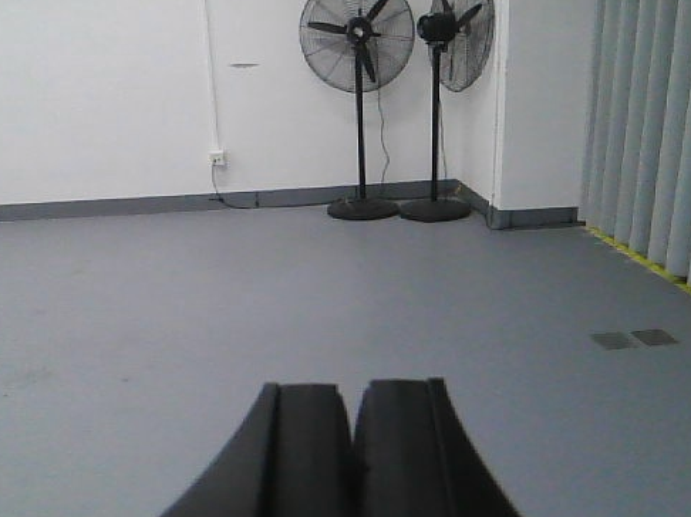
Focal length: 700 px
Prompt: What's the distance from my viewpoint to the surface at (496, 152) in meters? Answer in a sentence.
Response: It's 3.49 meters away.

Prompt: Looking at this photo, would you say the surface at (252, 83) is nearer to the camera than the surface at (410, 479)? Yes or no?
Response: No

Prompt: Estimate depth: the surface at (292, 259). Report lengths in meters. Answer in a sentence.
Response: I'd estimate 3.26 meters.

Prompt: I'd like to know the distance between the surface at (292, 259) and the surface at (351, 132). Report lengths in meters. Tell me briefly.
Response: Best guess: 1.17 meters.

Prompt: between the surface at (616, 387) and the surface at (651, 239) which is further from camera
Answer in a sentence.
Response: The surface at (651, 239) sits farther back.

